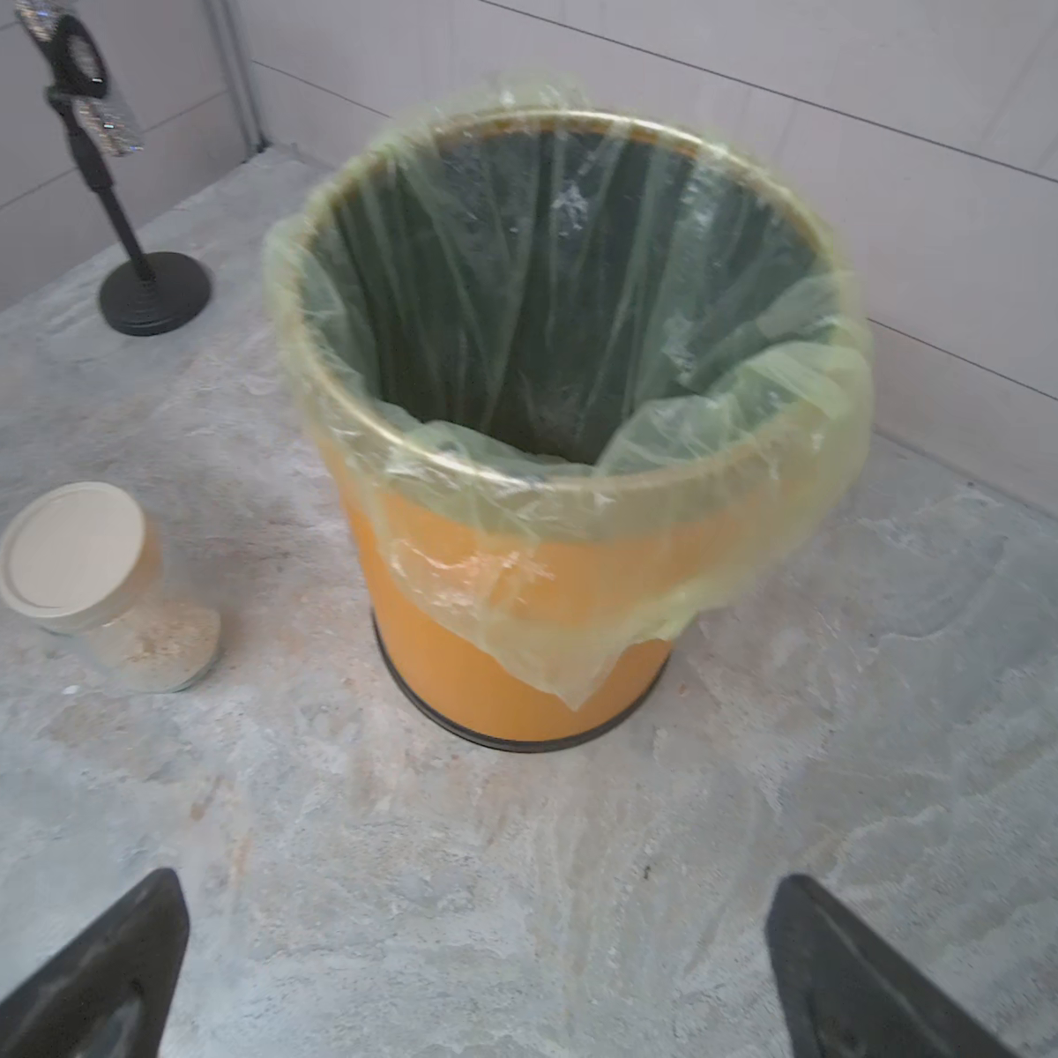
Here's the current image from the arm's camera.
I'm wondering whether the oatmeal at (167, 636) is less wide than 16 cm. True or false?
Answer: true
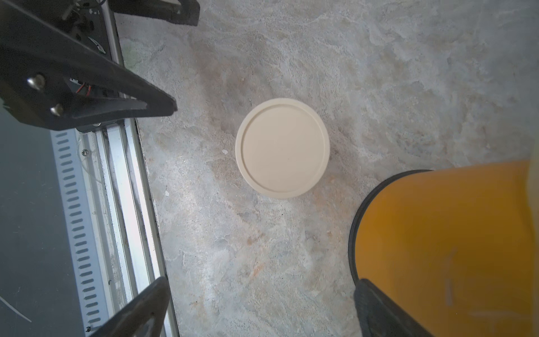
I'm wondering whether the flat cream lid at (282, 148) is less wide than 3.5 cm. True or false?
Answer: false
